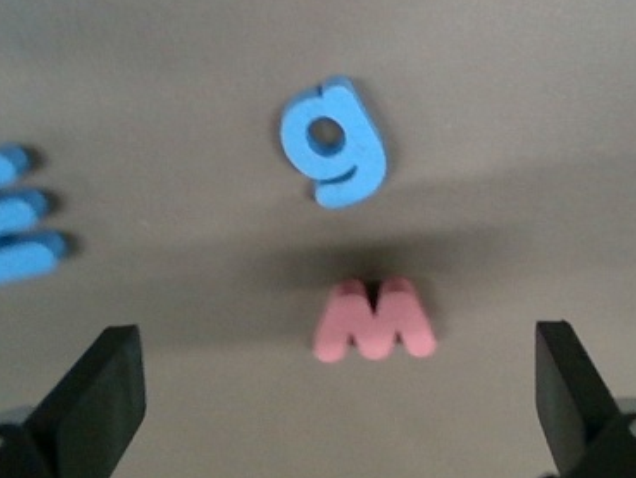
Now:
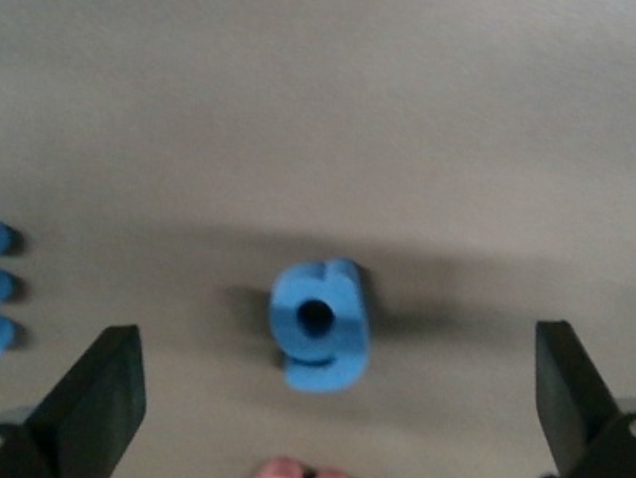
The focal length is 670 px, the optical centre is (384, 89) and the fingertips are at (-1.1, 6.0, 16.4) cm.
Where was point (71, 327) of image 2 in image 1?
[118, 222]
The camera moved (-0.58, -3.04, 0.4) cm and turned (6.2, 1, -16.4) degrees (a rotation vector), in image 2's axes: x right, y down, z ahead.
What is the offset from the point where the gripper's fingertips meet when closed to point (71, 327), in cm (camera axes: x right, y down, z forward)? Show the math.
Same point in image 1: (118, 222)
Lens distortion: small
Without the rotation = (118, 222) rotated by (-6.2, -1, 16.4) degrees = (61, 214)
Parallax in y = 214 − 327 = -113 px
Pixels from centre = 214 − 89 = 125 px
Depth = (focal length × move down − pixels from centre × move ahead) ÷ parallax = (670 × (-3.04) − 125 × 0.4) ÷ (-113) = (-2036.8 − 50) ÷ (-113) = -2086.8 ÷ (-113) = 18.5 cm
Right of the camera ≈ -8.8 cm
Down from the camera ≈ 6.6 cm
From the fingertips = (right, down, depth) − fingertips = (-8.8, 6.6, 18.5) − (-1.1, 6.0, 16.4) = (-7.7, 0.6, 2.1) cm
Is that point where the fingertips would close? no
